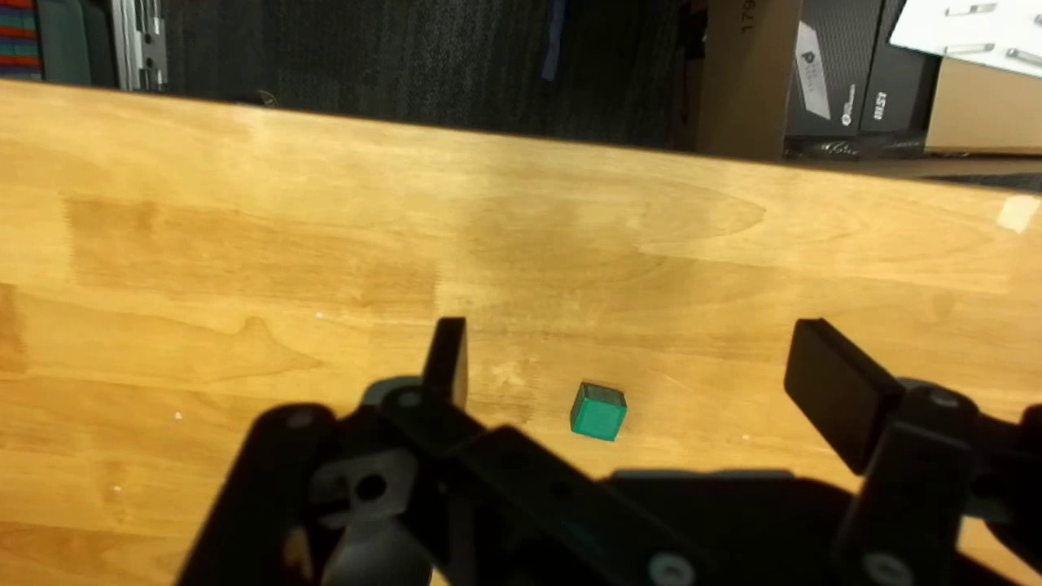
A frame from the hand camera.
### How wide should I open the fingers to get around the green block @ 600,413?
0.040 metres, roughly.

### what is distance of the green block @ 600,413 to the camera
The depth is 0.454 metres.

